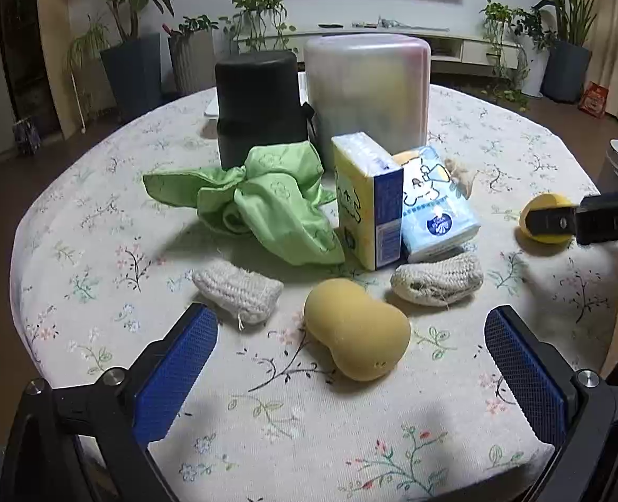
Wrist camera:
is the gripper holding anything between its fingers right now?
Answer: No, neither finger is gripping anything.
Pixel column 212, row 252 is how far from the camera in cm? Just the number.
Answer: 23.0
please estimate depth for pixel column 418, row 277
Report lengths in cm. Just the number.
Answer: 16.8
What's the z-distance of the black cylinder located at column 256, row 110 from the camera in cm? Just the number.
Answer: 23.3
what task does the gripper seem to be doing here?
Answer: Probably picking up an object from the table
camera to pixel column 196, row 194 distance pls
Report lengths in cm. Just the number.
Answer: 20.0
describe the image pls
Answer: A two-fingered gripper with blue pads reaches over a round table with a floral cloth, holding a tan peanut-shaped object, a green cloth, small packs, whitish knitted pieces and larger containers, with potted plants behind.
